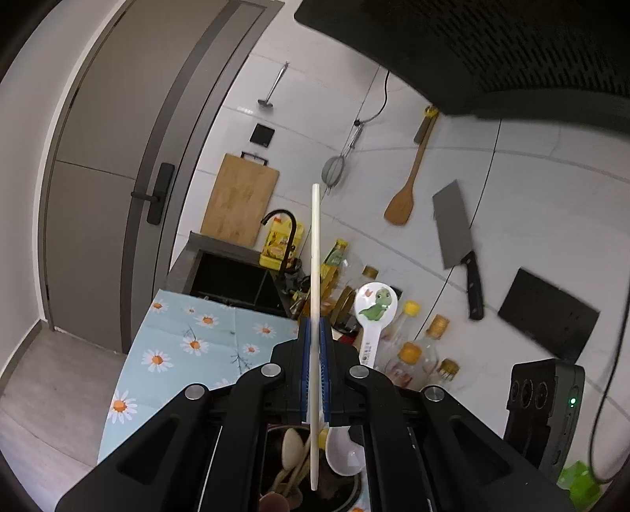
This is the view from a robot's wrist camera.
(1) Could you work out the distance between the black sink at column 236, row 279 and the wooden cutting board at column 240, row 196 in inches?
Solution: 14.2 inches
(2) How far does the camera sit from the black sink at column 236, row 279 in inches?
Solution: 40.3 inches
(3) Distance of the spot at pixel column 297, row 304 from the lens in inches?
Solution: 30.0 inches
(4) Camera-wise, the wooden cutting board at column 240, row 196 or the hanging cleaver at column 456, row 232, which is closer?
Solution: the hanging cleaver
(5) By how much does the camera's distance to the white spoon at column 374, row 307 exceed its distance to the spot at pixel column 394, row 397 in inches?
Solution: 3.3 inches
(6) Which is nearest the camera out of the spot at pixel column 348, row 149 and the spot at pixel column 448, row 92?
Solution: the spot at pixel column 448, row 92
